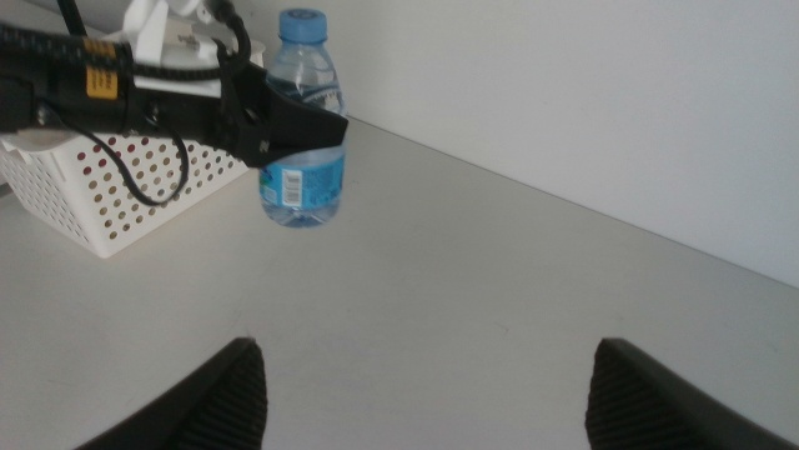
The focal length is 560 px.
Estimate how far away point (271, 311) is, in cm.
53.0
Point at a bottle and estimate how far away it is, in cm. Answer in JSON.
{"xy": [301, 179], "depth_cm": 40.8}
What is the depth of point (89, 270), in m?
0.570
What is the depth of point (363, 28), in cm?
69.6
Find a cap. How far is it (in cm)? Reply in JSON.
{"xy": [303, 23], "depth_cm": 36.9}
